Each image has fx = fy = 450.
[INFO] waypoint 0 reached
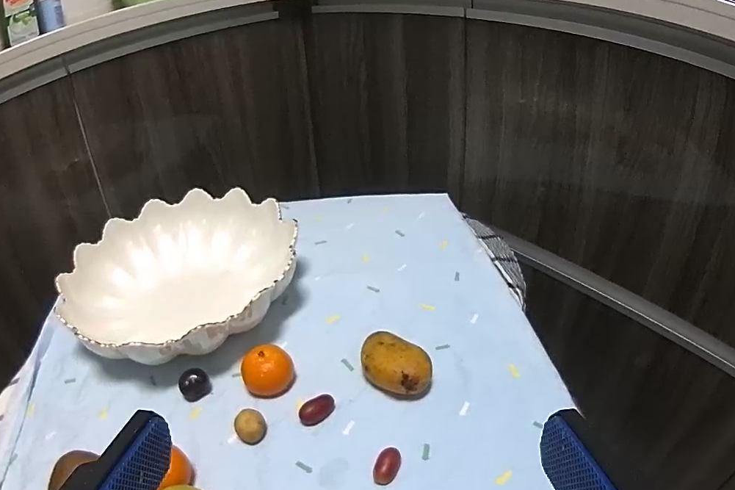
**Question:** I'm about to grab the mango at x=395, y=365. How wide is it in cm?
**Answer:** ~4.8 cm

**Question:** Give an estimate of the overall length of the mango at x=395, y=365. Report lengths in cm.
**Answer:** ~6.9 cm

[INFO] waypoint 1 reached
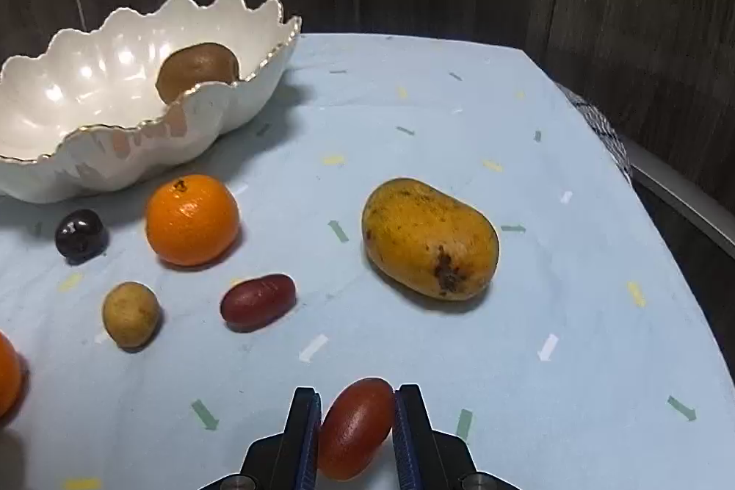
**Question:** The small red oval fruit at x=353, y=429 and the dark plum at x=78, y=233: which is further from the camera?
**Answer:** The dark plum

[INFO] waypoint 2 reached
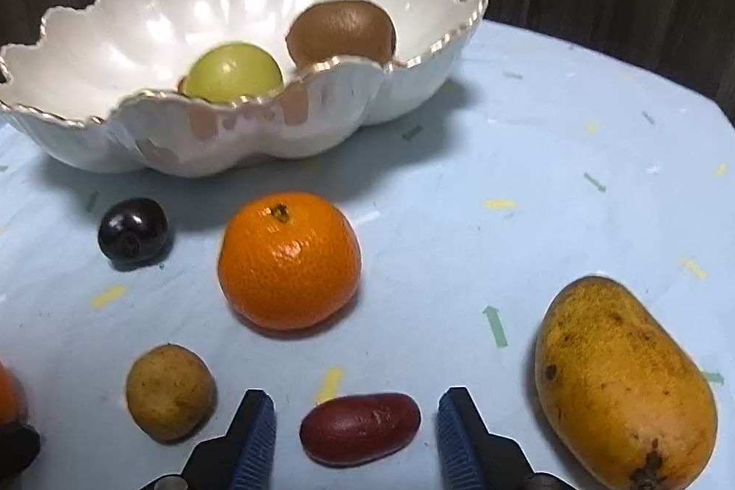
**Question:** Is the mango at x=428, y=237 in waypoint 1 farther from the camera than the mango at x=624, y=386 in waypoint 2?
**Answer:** Yes

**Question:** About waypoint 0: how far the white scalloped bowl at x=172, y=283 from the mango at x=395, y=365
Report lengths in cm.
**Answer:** ~31.3 cm

